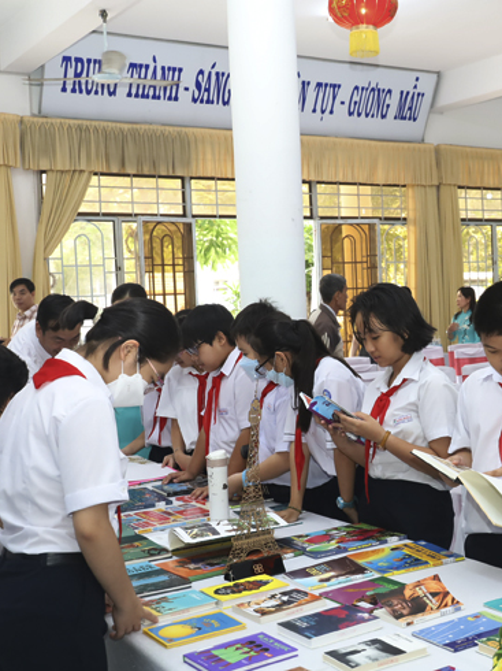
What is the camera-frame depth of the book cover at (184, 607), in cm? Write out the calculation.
Opposite edges: (150, 611), (211, 597)
Actual size across the view ≈ 15.4 cm
Size in the image = √((211 - 150)² + (611 - 597)²) = 63 px
Focal length ≈ 810 px
Distance = focal length × actual size / size in the image = 810 × 15.4 / 63 = 198.0 cm
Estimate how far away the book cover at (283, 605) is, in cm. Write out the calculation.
Opposite edges: (232, 610), (334, 604)
Actual size across the view ≈ 24.7 cm
Size in the image = √((334 - 232)² + (610 - 604)²) = 102 px
Distance = focal length × actual size / size in the image = 810 × 24.7 / 102 = 196.1 cm
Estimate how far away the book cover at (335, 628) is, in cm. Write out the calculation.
Opposite edges: (277, 628), (381, 624)
Actual size across the view ≈ 23.5 cm
Size in the image = √((381 - 277)² + (628 - 624)²) = 104 px
Distance = focal length × actual size / size in the image = 810 × 23.5 / 104 = 183.0 cm
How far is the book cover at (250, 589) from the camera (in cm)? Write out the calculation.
Opposite edges: (200, 590), (288, 585)
Actual size across the view ≈ 23.0 cm
Size in the image = √((288 - 200)² + (590 - 585)²) = 88 px
Distance = focal length × actual size / size in the image = 810 × 23.0 / 88 = 211.7 cm
